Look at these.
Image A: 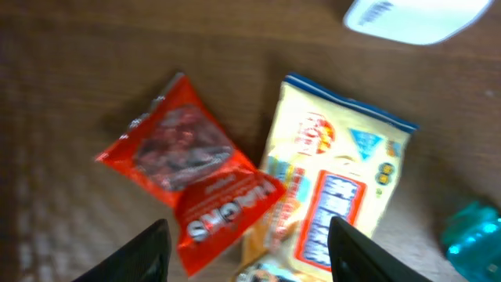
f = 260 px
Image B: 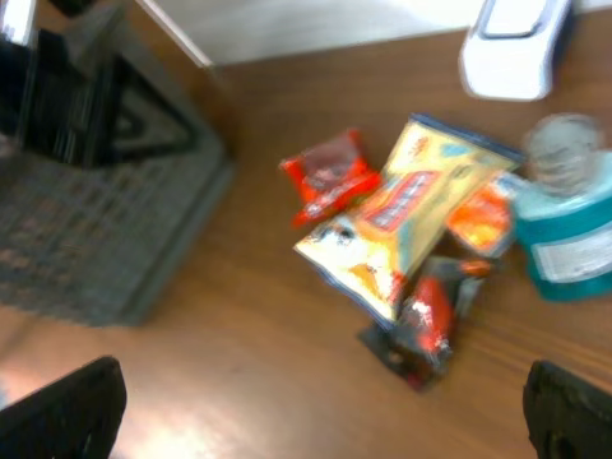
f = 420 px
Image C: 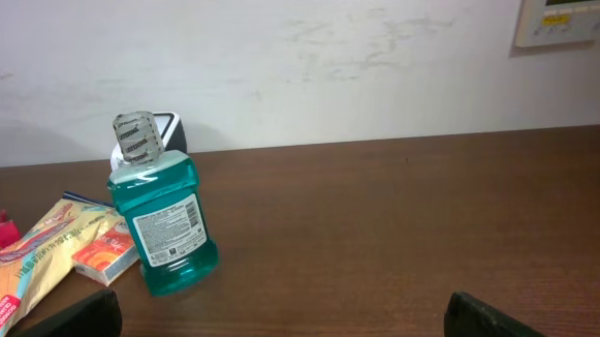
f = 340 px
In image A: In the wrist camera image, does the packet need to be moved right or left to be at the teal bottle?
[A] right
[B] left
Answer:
A
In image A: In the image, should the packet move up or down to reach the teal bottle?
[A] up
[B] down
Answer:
B
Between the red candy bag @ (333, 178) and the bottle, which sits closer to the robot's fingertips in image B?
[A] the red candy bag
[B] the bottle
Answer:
B
